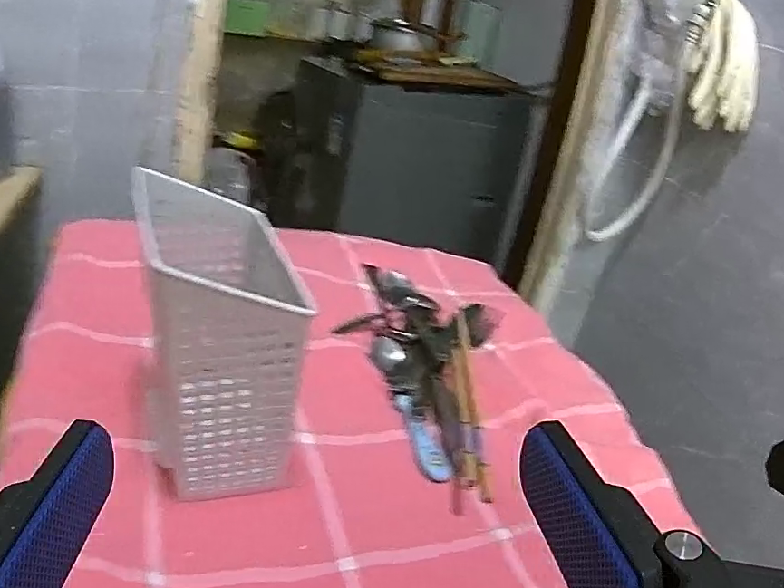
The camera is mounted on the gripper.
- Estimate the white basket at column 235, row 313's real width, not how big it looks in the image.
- approx. 71 mm
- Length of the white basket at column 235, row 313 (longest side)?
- approx. 177 mm
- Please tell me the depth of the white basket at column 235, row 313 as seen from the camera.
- approx. 241 mm
